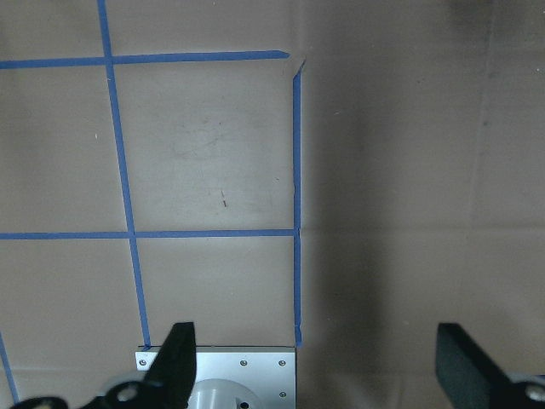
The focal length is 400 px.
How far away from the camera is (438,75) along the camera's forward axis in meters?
0.500

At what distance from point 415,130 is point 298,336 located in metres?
0.348

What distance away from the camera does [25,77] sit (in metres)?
0.512

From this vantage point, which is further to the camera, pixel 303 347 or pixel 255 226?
pixel 303 347

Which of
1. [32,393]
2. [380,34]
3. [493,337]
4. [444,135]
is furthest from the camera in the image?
[32,393]

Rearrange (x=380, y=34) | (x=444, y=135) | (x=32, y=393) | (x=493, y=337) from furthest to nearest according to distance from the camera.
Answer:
1. (x=32, y=393)
2. (x=493, y=337)
3. (x=444, y=135)
4. (x=380, y=34)

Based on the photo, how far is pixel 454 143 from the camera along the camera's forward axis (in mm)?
524

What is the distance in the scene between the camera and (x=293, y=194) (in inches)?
21.63

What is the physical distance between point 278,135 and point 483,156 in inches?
10.74

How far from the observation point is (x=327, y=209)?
0.554m

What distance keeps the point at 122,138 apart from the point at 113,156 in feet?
0.093

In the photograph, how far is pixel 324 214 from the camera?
0.556 metres

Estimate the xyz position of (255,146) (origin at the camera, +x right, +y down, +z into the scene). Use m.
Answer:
(-0.033, -0.077, 0.531)

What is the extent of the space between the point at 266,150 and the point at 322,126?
7.9cm

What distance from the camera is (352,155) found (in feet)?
1.744

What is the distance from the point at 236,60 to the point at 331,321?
397mm

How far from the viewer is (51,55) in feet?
1.653

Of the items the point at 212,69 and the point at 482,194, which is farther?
the point at 482,194

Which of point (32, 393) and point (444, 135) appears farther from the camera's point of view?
point (32, 393)

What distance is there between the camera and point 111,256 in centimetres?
58.4

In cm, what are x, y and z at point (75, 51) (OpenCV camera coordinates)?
(-25.8, -19.3, 50.2)

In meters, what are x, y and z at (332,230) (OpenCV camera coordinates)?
(0.074, 0.037, 0.563)

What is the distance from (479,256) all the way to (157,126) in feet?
1.587
